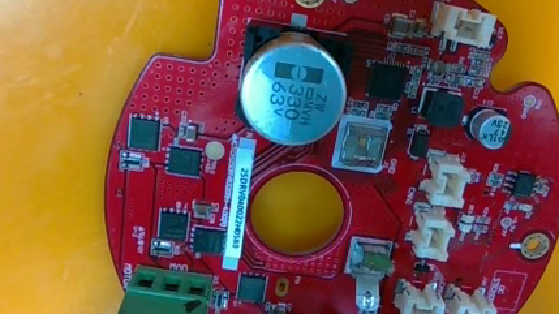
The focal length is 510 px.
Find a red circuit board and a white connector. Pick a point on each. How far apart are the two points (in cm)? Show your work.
Red circuit board: at (487, 254), depth ≈ 10.6 cm
White connector: at (477, 28), depth ≈ 8.6 cm
Gap across the image ≈ 4.3 cm
Depth gap = 10.6 - 8.6 = 2.0 cm
Distance = √(gap across the image² + depth gap²) = √(4.3² + 2.0²) = 4.7 cm
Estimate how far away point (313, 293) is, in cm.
10.7
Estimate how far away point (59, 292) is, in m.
0.105
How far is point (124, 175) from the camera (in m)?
0.097
